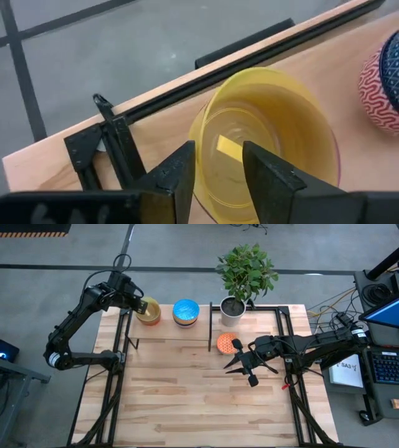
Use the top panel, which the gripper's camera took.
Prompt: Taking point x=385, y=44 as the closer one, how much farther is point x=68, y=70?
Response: ~1.10 metres.

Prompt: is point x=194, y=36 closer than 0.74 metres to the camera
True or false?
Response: False.

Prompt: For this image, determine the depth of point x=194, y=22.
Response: ~1.39 metres.

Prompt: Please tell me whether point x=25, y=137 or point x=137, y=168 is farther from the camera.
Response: Point x=25, y=137.

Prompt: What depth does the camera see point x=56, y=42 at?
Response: ~1.35 metres.

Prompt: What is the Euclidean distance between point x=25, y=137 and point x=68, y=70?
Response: ~0.47 metres.

